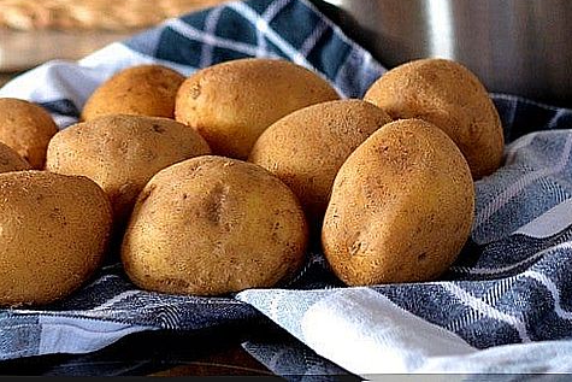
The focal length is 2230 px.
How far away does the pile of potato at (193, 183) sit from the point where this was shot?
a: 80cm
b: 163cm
a
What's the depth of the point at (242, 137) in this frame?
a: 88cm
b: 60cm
a
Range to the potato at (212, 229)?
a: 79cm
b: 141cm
a
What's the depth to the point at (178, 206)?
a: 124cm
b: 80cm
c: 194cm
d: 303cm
b
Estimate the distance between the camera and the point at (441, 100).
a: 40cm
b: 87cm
b
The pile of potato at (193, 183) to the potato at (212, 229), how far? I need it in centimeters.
2cm
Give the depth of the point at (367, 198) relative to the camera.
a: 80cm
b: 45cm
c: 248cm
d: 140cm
a
